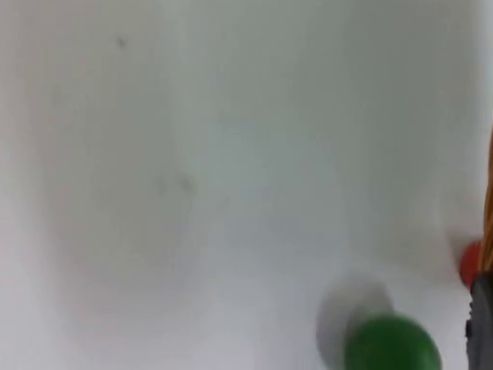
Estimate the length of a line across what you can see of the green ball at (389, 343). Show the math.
Real size ~ 4.0 cm
Edges: (346, 343), (434, 343)
Size in pixels = 434 - 346 = 88 px
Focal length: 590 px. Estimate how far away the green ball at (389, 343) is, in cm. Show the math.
Distance from the camera = focal length * real size / size in pixels = 590 * 4.0 / 88 = 26.8 cm
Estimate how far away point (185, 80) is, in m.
0.236
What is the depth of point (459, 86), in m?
0.306
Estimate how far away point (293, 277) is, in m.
0.267
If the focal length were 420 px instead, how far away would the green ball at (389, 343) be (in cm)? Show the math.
Distance from the camera = focal length * real size / size in pixels = 420 * 4.0 / 88 = 19.1 cm
